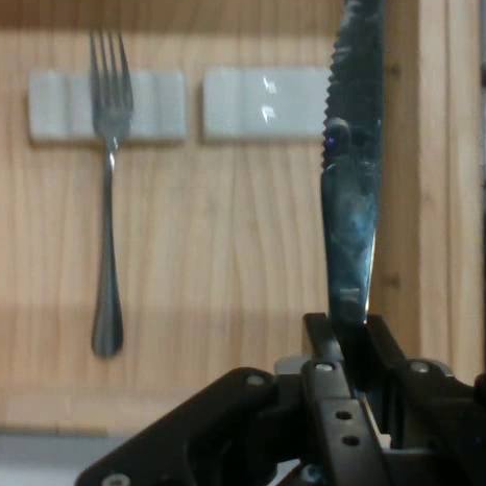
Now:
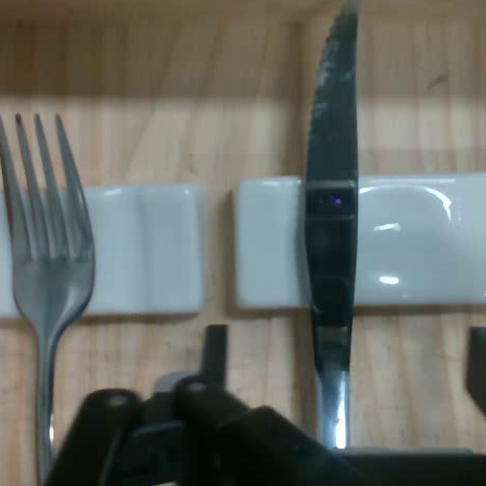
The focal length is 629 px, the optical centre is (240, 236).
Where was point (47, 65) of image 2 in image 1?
[108, 14]
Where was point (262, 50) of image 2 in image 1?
[220, 9]
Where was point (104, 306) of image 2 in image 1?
[137, 134]
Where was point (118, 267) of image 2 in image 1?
[144, 113]
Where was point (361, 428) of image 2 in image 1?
[266, 201]
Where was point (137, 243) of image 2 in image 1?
[153, 101]
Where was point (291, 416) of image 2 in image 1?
[230, 195]
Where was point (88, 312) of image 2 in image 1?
[129, 138]
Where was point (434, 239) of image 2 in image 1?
[301, 101]
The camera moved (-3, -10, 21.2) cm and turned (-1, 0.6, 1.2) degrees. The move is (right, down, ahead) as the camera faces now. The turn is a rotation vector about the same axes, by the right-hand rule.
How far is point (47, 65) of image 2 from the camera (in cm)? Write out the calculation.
Match in image 1: (108, 14)
Lens distortion: small
Corrected for the turn = (108, 14) rotated by (1, -0.6, -1.2) degrees = (95, 4)
Disparity in y = 4 - 65 = -61 px
Pixels from centre = 4 - 236 = -232 px
Depth = (focal length * move down - pixels from centre * move ahead) / disparity = (629 * (-10) - (-232) * 21.2) / (-61) = (-6290 - (-4918.4)) / (-61) = -1371.6 / (-61) = 22.5 cm
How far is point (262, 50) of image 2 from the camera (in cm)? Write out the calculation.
Match in image 1: (220, 9)
Lens distortion: small
Corrected for the turn = (220, 9) rotated by (1, -0.6, -1.2) degrees = (208, -3)
Disparity in x = 208 - 262 = -54 px
Pixels from centre = 208 - 240 = -32 px
Depth = (focal length * move right - pixels from centre * move ahead) / disparity = (629 * (-3) - (-32) * 21.2) / (-54) = (-1887 - (-678.4)) / (-54) = -1208.6 / (-54) = 22.4 cm
